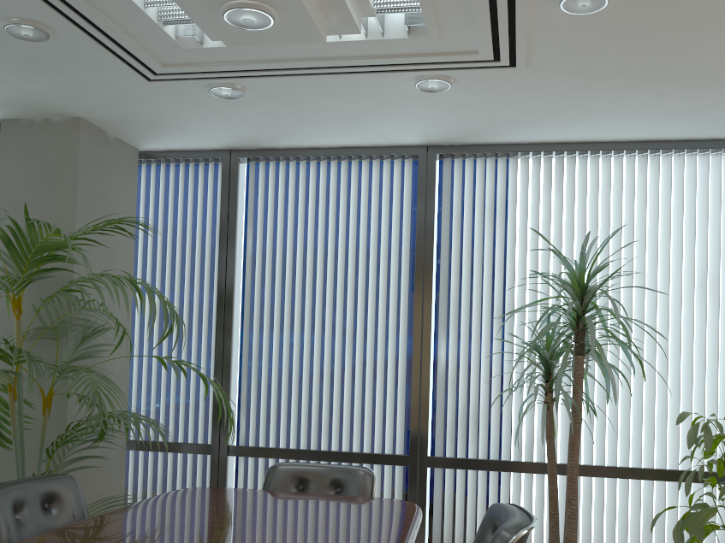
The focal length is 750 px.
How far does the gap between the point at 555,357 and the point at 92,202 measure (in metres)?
3.31

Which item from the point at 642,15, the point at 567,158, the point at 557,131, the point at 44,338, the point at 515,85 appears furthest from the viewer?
the point at 567,158

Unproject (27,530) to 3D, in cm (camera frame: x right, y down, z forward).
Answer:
(-151, 117, 336)

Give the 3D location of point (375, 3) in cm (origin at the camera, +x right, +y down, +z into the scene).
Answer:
(6, -120, 349)

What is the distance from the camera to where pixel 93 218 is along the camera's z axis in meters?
5.36

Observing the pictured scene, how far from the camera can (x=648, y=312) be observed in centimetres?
525

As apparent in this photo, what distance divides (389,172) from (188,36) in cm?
216

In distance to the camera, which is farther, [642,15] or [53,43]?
[53,43]

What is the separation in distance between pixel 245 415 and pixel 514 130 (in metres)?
2.86

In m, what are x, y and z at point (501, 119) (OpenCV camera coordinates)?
(0.89, -0.98, 4.93)

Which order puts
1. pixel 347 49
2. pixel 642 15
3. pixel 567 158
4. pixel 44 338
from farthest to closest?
pixel 567 158 > pixel 44 338 > pixel 347 49 > pixel 642 15

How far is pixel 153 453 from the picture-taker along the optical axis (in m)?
5.91

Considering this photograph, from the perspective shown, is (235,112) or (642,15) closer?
(642,15)

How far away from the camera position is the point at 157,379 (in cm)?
597

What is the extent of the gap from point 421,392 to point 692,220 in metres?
2.24

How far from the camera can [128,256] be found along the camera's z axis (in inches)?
229

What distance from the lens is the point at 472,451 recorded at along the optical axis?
5.37m

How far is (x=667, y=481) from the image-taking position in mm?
5114

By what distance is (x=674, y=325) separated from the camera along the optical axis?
5198 millimetres

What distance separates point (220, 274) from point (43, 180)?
54.3 inches

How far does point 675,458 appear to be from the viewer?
5.07 m

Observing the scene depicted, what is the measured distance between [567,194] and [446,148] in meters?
0.94

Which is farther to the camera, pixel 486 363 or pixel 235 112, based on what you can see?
pixel 486 363
